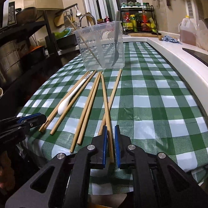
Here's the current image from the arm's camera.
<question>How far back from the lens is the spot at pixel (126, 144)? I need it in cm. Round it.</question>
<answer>Seen from the camera, the spot at pixel (126, 144) lies at a depth of 9cm.</answer>
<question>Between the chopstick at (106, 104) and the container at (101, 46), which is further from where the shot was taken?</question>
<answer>Between the container at (101, 46) and the chopstick at (106, 104), the one lying at greater depth is the container.</answer>
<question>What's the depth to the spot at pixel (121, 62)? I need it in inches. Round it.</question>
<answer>The camera sees the spot at pixel (121, 62) at a depth of 12in.</answer>
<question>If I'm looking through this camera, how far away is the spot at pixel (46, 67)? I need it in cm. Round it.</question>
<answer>The camera is separated from the spot at pixel (46, 67) by 78cm.</answer>
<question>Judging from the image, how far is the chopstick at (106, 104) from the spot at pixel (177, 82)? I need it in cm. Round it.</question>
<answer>A string stretched from the chopstick at (106, 104) to the spot at pixel (177, 82) would measure 19cm.</answer>
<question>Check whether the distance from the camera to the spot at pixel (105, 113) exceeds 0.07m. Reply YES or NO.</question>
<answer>YES</answer>
